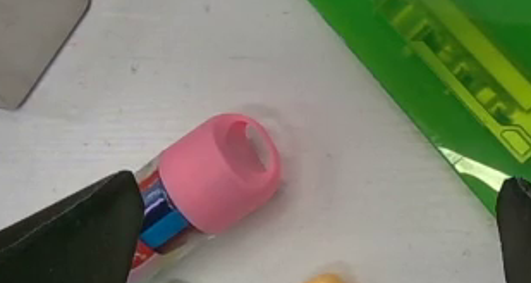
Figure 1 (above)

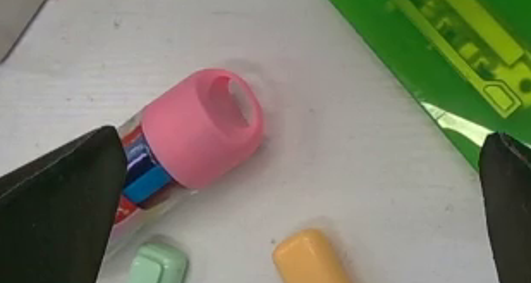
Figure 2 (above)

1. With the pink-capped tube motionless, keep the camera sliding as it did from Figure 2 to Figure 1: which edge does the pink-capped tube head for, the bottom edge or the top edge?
The bottom edge
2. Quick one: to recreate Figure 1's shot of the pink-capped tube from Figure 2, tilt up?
Yes
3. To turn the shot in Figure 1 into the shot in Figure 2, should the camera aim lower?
Yes
